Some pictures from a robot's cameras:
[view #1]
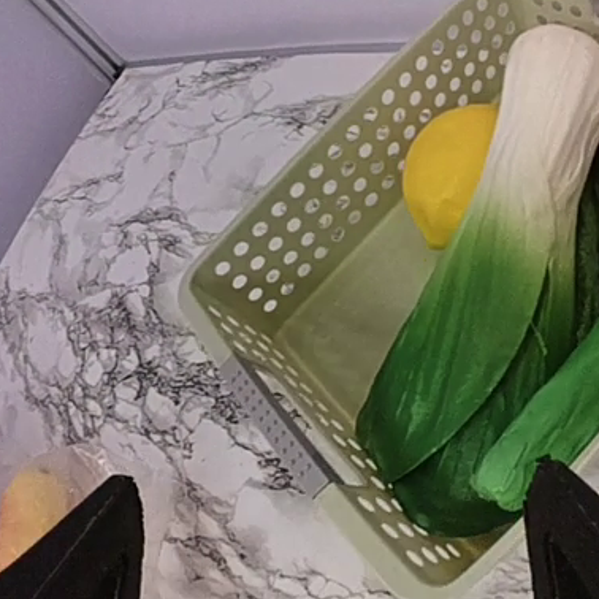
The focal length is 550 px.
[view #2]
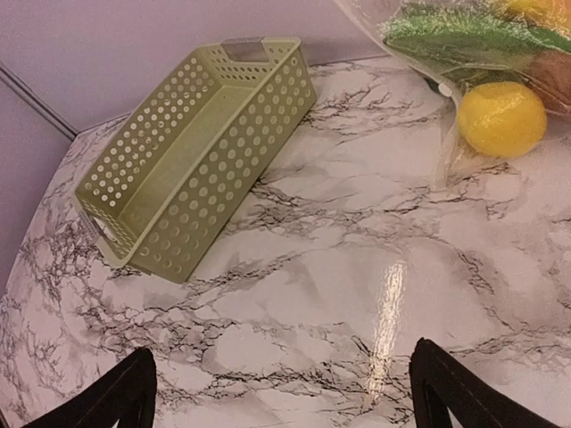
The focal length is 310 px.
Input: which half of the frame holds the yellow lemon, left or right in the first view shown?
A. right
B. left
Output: A
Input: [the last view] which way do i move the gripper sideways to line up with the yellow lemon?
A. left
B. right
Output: B
